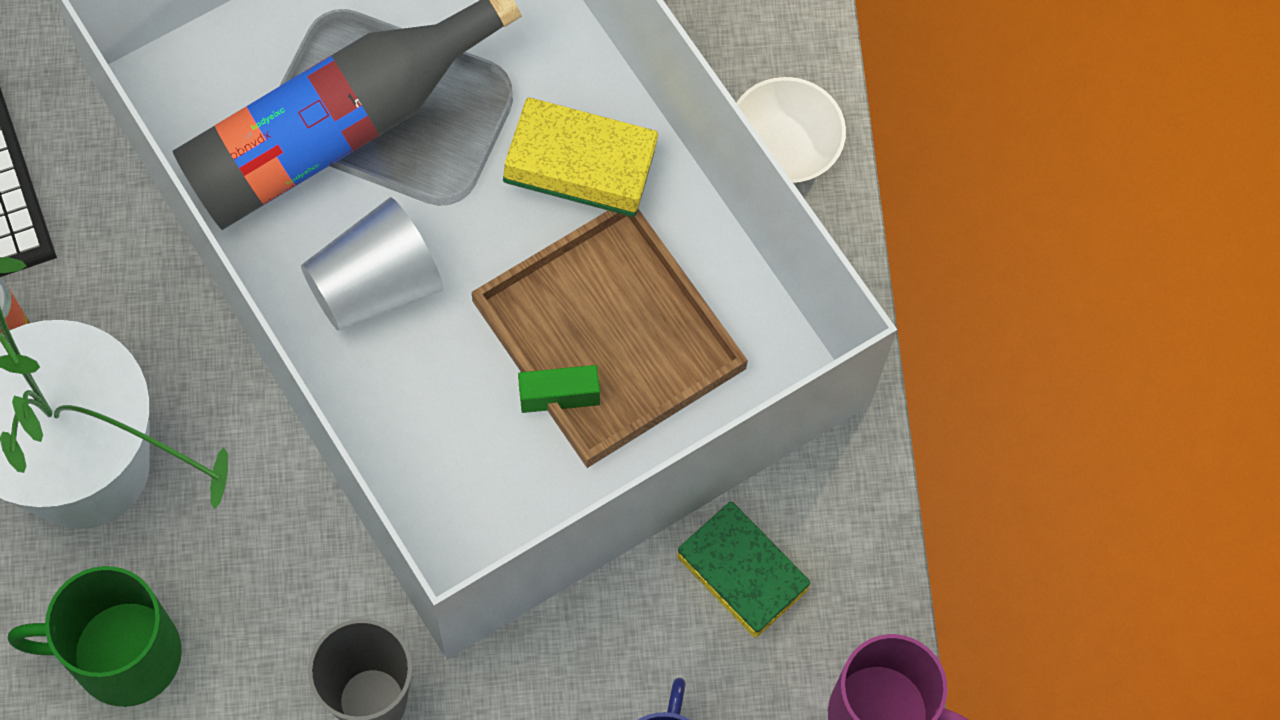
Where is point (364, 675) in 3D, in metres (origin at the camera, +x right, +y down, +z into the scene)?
(-0.213, 0.244, 1.822)

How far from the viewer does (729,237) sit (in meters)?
1.960

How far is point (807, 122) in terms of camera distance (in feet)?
6.551

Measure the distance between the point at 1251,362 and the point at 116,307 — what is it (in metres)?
1.381

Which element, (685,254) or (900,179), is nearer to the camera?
(685,254)

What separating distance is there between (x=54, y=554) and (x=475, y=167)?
467 millimetres

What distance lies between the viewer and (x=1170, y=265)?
9.035 feet

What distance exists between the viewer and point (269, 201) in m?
1.923

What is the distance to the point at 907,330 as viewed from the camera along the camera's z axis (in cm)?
271.7

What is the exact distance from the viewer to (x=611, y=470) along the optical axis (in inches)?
74.25

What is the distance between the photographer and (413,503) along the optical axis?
1.872 metres

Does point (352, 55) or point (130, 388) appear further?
point (352, 55)

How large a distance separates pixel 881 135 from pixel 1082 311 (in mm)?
318

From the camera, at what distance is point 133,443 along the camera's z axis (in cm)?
174.8

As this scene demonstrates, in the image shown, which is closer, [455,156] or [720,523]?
[720,523]

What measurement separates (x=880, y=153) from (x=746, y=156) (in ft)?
3.186

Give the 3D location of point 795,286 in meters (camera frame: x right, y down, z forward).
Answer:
(0.126, -0.060, 1.914)

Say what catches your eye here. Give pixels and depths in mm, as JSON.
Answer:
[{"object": "cup", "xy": [372, 268], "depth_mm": 1858}, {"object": "tray", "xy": [612, 326], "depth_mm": 1926}]
